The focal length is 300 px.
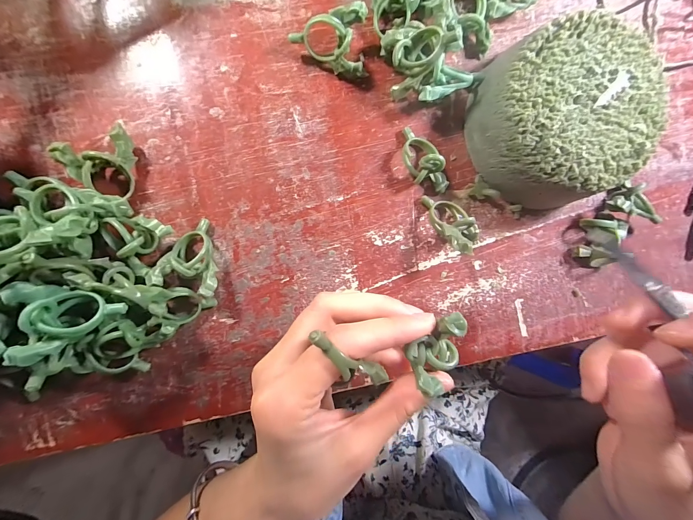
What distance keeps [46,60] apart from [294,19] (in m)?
0.143

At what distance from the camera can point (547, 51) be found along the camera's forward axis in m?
0.169

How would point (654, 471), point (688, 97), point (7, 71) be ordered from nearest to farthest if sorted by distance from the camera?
point (654, 471) → point (7, 71) → point (688, 97)

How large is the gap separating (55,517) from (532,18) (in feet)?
4.927

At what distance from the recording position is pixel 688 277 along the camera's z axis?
0.787ft

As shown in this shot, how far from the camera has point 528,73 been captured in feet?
0.555

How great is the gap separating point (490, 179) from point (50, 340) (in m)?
0.261

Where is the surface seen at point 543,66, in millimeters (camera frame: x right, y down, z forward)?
(110, -108, 169)

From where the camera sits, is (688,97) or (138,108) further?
(688,97)

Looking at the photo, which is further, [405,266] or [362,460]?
[405,266]

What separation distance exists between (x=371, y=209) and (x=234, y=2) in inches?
5.91

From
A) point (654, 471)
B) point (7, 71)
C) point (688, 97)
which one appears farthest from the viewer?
point (688, 97)

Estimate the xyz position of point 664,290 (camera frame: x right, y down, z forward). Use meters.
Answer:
(0.151, 0.015, 0.143)

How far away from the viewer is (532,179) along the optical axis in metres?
0.184

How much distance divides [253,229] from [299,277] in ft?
0.140

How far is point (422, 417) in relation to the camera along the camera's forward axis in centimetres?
35.6

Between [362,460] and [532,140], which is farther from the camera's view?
[532,140]

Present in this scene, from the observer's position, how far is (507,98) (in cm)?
17.3

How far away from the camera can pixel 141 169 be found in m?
0.181

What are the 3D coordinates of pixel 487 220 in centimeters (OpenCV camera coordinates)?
(10.0, -2.8, 21.5)

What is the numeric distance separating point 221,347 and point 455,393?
336mm

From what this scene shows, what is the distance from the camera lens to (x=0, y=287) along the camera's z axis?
13.6cm

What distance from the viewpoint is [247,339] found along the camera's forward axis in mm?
197
